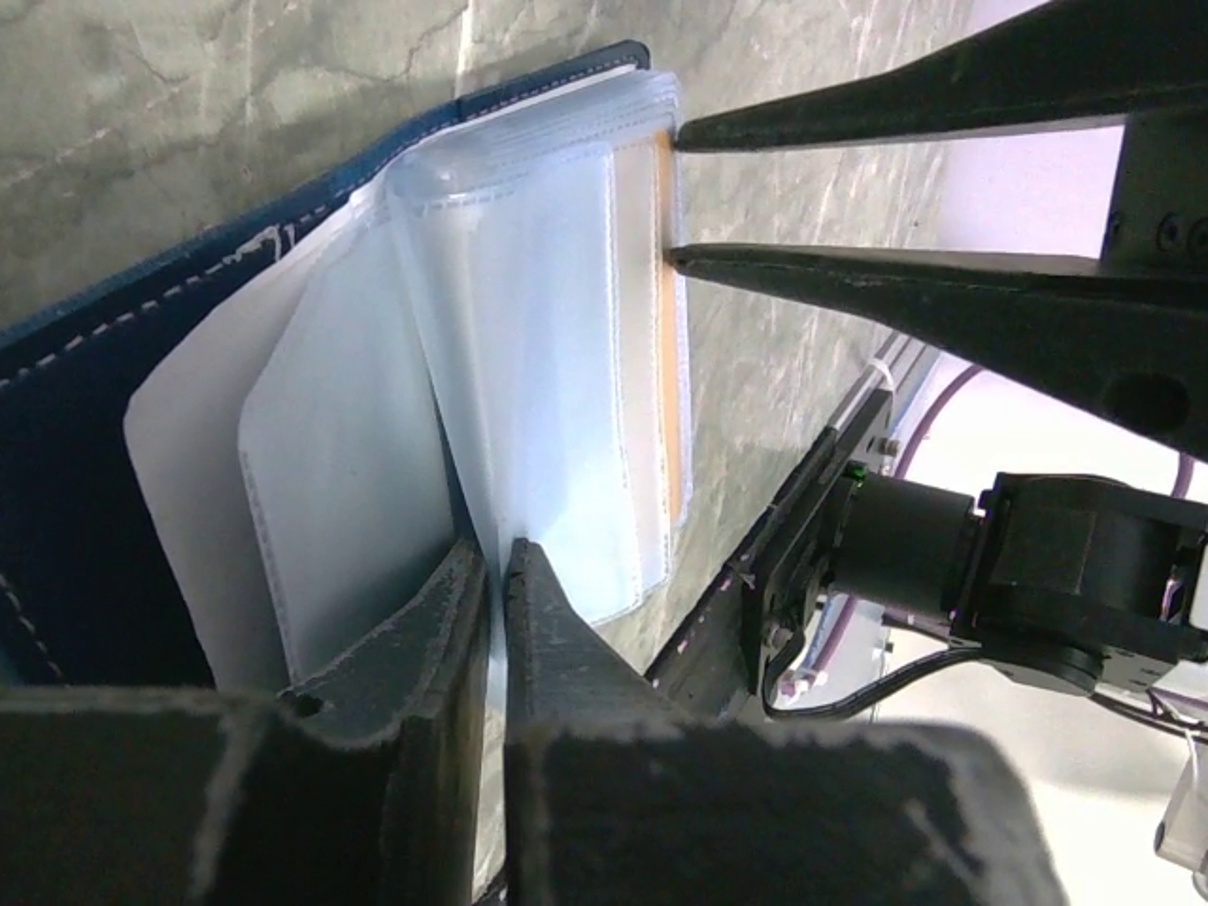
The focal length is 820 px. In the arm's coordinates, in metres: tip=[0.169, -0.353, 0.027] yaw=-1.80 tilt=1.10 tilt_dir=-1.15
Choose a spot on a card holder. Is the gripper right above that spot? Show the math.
Card holder: pixel (2, 510)
Spot straight below the gripper: (434, 533)
Offset right in the picture ≈ -0.075 m
Offset up in the picture ≈ 0.030 m
Picture right, in the arm's axes = (cos(yaw), sin(yaw)) = (cos(-1.80), sin(-1.80)) = (-0.227, -0.974)
Picture up, in the arm's axes = (-sin(yaw), cos(yaw)) = (0.974, -0.227)
Move = offset right × picture right + offset up × picture up = -0.075 × (-0.227, -0.974) + 0.030 × (0.974, -0.227) = (0.046, 0.066) m
New position = tip + move = (0.169, -0.353) + (0.046, 0.066) = (0.215, -0.287) m
Distance to move = √(0.046² + 0.066²) = 0.080 m
Lined up (within 0.02 m)? 0.080 ≥ 0.02, so no
